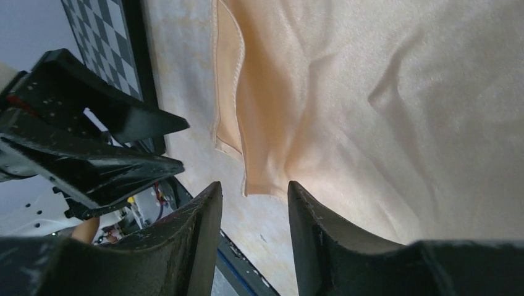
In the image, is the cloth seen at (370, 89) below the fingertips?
No.

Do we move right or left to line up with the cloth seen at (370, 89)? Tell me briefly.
Confirmed: right.

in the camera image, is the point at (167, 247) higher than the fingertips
No.

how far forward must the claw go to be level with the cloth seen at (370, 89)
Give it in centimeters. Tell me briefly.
The cloth seen at (370, 89): 2.6 cm.

